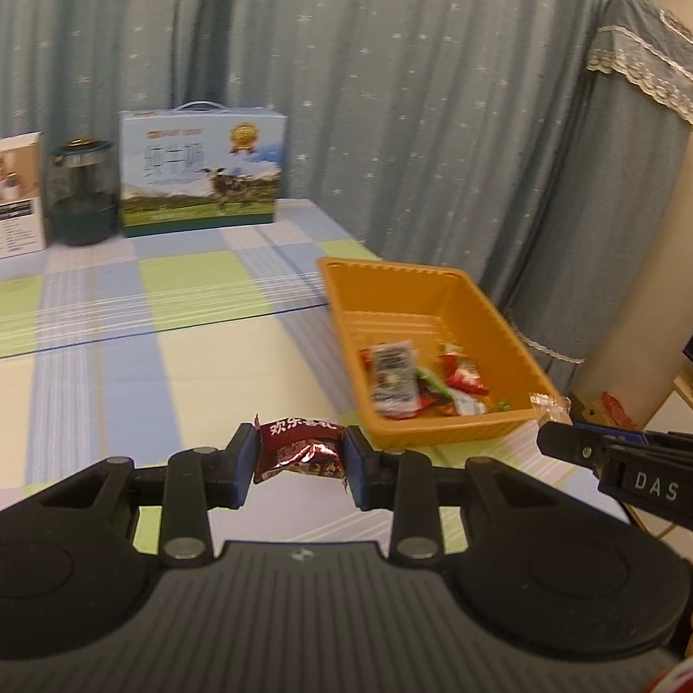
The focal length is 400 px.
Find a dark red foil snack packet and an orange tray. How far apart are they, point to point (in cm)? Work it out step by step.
Dark red foil snack packet: at (299, 453), depth ≈ 14.4 cm
Orange tray: at (397, 270), depth ≈ 50.1 cm
Gap in the image plane ≈ 18.1 cm
Depth gap = 50.1 − 14.4 = 35.7 cm
Total distance = √(gap in the image plane² + depth gap²) = √(18.1² + 35.7²) = 40.0 cm
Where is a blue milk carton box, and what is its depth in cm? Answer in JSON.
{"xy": [203, 170], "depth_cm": 59.8}
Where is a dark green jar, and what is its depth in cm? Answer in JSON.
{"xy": [83, 194], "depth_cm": 52.7}
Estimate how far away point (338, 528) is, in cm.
28.2
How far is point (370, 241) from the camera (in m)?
1.11
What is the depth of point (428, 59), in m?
0.82
